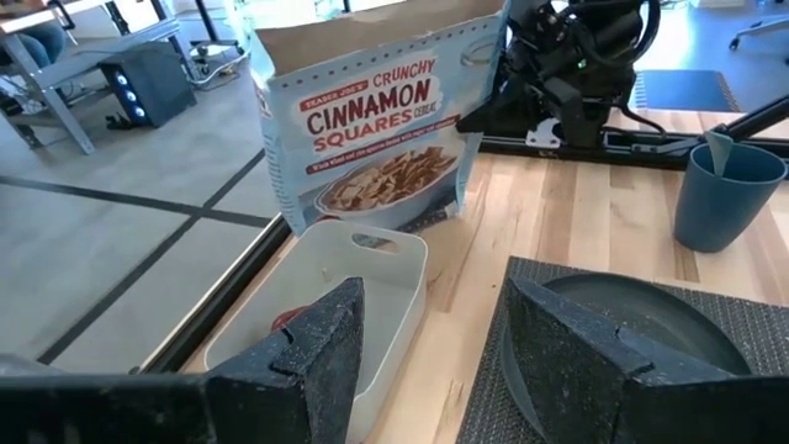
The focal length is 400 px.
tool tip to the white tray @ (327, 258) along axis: 13.0 in
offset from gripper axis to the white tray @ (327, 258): 3.7 in to the left, then 5.5 in down
